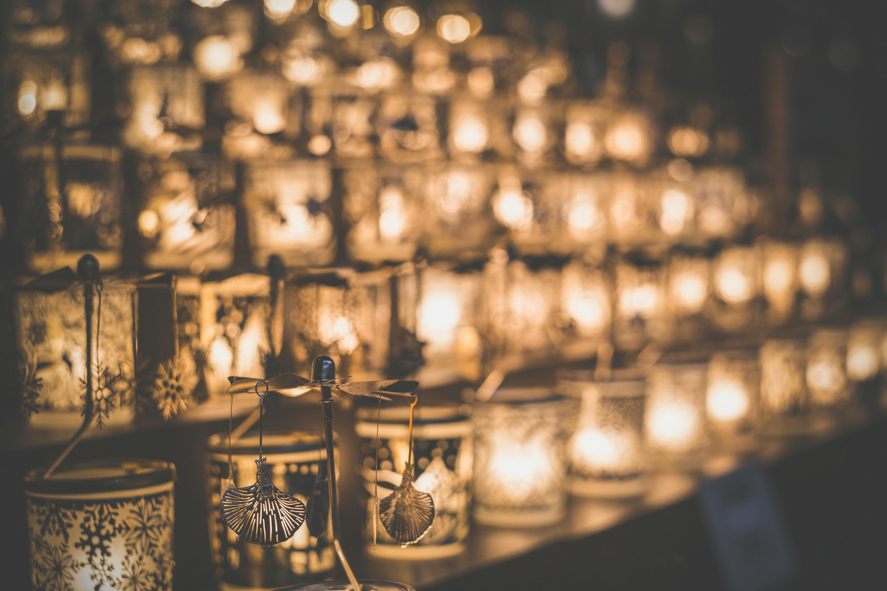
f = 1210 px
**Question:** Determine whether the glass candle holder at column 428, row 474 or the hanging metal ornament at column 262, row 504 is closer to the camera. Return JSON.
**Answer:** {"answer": "hanging metal ornament"}

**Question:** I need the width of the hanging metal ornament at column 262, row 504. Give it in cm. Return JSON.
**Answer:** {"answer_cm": 3.1}

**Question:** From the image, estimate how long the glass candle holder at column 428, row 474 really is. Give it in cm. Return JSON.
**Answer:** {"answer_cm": 8.1}

